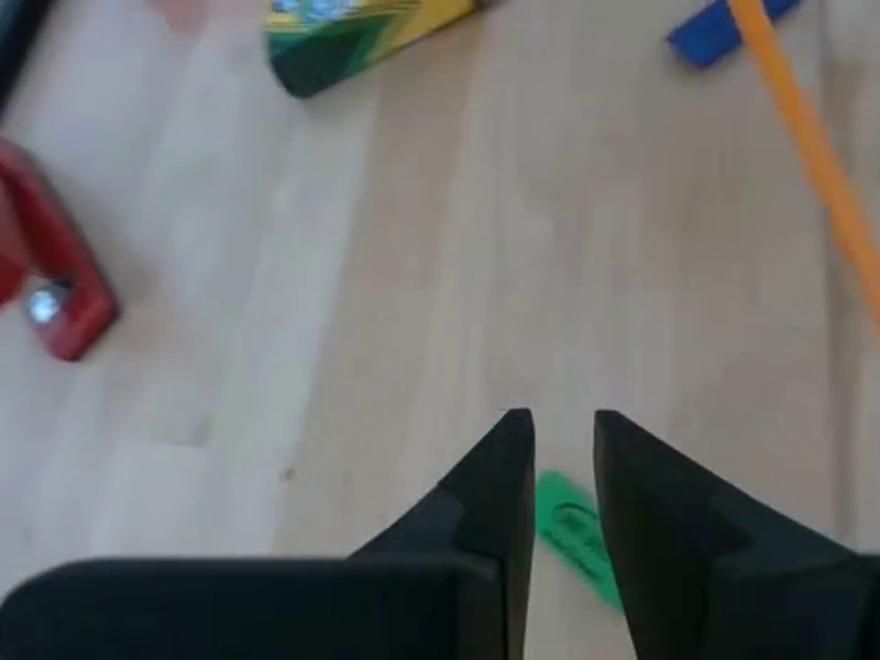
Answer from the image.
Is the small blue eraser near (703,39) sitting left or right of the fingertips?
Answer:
Right, I think.
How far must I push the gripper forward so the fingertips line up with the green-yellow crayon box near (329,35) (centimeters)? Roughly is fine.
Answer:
About 21 cm along the axis.
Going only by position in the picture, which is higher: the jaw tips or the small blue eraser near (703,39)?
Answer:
The small blue eraser near (703,39) is higher in the picture.
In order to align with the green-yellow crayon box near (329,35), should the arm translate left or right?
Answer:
My answer: left.
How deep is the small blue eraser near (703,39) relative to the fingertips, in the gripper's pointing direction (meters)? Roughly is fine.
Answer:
Estimated 0.15 m.
